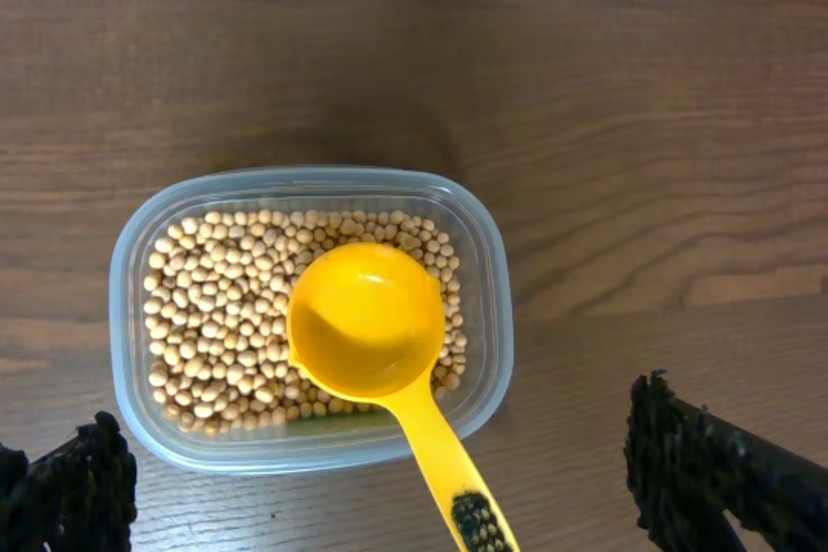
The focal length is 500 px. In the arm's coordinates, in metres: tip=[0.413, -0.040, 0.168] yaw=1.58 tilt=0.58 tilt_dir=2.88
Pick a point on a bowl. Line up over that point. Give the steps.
Bowl: pixel (321, 443)
Spot straight below the gripper: (312, 388)
Offset right in the image: about 0.003 m
Offset up in the image: about -0.021 m
Image right, in the arm's axes = (cos(yaw), sin(yaw)) = (cos(1.58), sin(1.58)) = (-0.009, 1.000)
Image up, in the arm's axes = (-sin(yaw), cos(yaw)) = (-1.000, -0.009)
Move = offset right * image right + offset up * image up = 0.003 * (-0.009, 1.000) + (-0.021) * (-1.000, -0.009) = (0.021, 0.003) m
New position = tip + move = (0.413, -0.040) + (0.021, 0.003) = (0.434, -0.037) m
Length of the move = sqrt(0.021^2 + 0.003^2) = 0.021 m
Already lined up (within 0.02 m)? 0.021 >= 0.02, so no
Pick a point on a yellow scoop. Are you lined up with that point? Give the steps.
Yellow scoop: pixel (364, 307)
Spot straight below the gripper: (312, 388)
Offset right in the image: about 0.020 m
Offset up in the image: about 0.035 m
Image right, in the arm's axes = (cos(yaw), sin(yaw)) = (cos(1.58), sin(1.58)) = (-0.009, 1.000)
Image up, in the arm's axes = (-sin(yaw), cos(yaw)) = (-1.000, -0.009)
Move = offset right * image right + offset up * image up = 0.020 * (-0.009, 1.000) + 0.035 * (-1.000, -0.009) = (-0.035, 0.020) m
New position = tip + move = (0.413, -0.040) + (-0.035, 0.020) = (0.378, -0.020) m
Length of the move = sqrt((-0.035)^2 + 0.020^2) = 0.040 m
Lined up (within 0.02 m)? 0.040 >= 0.02, so no
